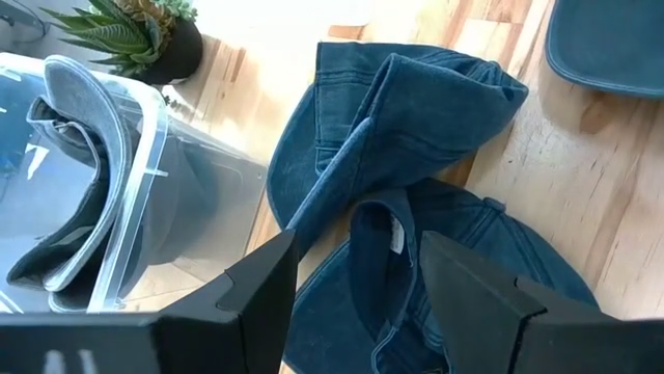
How far is the grey hat seen at (91, 206) from my fingertips in meters?
Answer:
Approximately 0.251 meters.
